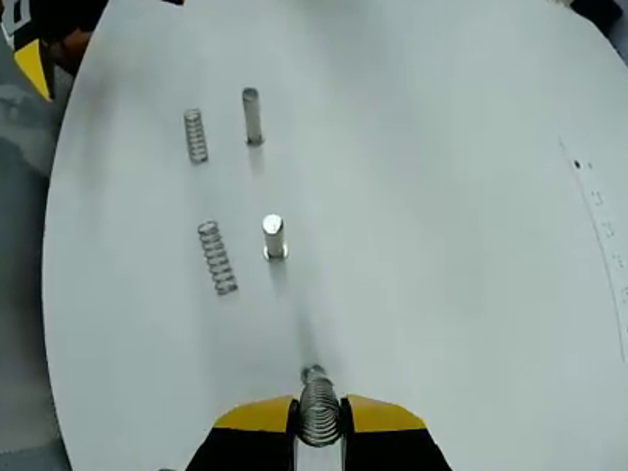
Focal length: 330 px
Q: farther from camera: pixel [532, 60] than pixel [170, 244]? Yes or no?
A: Yes
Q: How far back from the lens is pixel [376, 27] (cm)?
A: 33.8 cm
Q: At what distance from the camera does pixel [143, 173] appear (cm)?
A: 24.5 cm
